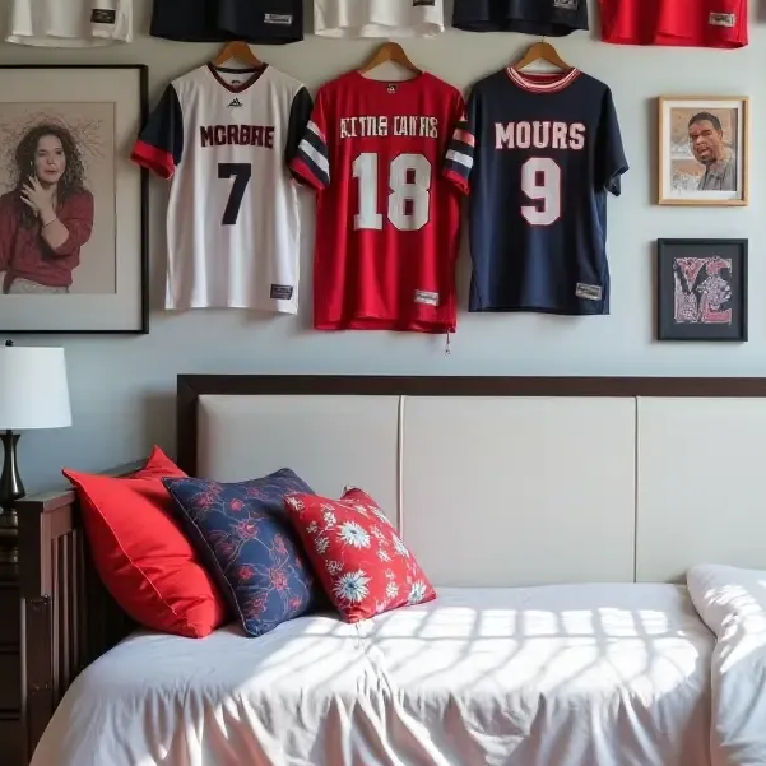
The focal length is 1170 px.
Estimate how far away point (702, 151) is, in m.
3.270
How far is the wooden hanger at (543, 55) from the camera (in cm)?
327.0
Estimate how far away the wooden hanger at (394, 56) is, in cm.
326.8
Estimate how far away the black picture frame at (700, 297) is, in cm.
327.0
